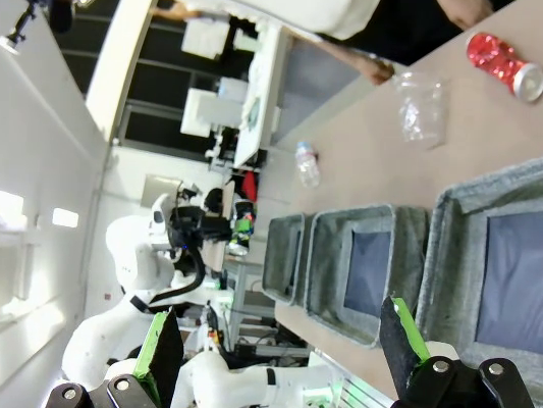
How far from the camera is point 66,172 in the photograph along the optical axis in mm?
3889

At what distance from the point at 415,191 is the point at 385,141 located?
0.513 ft

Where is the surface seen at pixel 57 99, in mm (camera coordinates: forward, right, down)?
(3232, -2152, -1070)

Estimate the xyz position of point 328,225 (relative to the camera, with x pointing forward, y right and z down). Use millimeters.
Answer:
(778, 120, 46)

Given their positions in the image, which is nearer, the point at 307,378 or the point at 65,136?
the point at 307,378

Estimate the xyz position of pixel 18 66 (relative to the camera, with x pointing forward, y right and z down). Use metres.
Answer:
(2.287, -1.958, -1.084)

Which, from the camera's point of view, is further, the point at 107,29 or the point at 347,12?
the point at 107,29

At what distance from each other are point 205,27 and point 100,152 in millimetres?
2495

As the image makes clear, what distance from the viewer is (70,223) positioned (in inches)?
164.97

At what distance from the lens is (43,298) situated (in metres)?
3.360

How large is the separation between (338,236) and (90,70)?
6.111m

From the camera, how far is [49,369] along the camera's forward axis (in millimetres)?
3415

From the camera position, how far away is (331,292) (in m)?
0.767

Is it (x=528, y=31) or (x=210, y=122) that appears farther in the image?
(x=210, y=122)

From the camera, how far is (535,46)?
0.362 metres

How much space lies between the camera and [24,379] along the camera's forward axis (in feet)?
9.007

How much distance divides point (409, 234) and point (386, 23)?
1.389 feet

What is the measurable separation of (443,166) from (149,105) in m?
5.885

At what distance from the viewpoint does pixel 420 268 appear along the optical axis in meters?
0.510

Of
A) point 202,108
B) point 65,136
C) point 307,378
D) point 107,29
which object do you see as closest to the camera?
point 307,378

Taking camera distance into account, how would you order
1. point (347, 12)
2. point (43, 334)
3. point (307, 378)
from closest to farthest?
point (347, 12), point (307, 378), point (43, 334)

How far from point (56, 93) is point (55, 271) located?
198.8 centimetres

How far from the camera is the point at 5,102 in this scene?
2.233 meters
